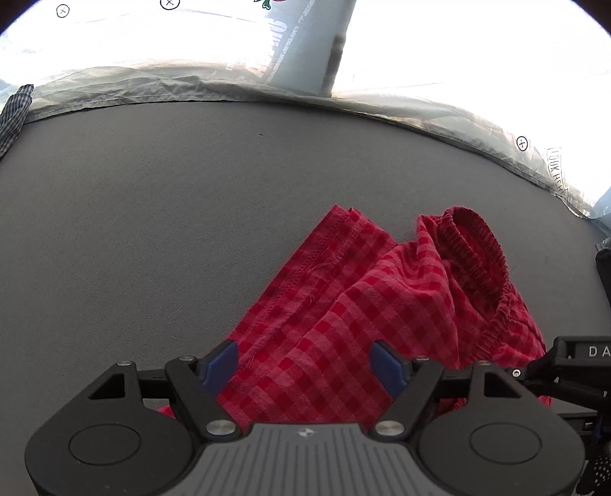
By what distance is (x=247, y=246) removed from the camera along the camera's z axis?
0.714 feet

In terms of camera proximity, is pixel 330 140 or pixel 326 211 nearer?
pixel 326 211

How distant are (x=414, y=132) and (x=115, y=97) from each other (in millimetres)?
449

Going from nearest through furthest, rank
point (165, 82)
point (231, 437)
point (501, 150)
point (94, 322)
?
point (231, 437) < point (94, 322) < point (165, 82) < point (501, 150)

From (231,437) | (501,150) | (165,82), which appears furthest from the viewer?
(501,150)

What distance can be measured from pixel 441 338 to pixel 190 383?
150mm

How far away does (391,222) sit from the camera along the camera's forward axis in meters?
0.256

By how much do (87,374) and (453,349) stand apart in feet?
0.821

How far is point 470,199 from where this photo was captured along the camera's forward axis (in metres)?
0.305

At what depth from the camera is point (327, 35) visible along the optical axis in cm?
26.3

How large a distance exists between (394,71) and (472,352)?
0.353m

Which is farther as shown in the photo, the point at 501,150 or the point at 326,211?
the point at 501,150

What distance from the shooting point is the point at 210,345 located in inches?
6.94

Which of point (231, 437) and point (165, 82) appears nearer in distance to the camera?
point (231, 437)

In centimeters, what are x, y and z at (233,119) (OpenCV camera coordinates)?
(-8.6, -19.1, 29.7)

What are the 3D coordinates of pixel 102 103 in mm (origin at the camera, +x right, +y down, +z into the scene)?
(-306, -266, 288)

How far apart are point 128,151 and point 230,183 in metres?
0.139

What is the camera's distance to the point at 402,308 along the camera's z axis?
166 mm

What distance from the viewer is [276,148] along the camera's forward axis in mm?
279

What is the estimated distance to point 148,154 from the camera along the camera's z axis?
0.827 ft

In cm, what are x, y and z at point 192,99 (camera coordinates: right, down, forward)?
(-15.1, -24.2, 30.8)

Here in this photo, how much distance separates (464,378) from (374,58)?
38.1 centimetres

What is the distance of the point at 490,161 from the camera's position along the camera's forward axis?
37.8 cm
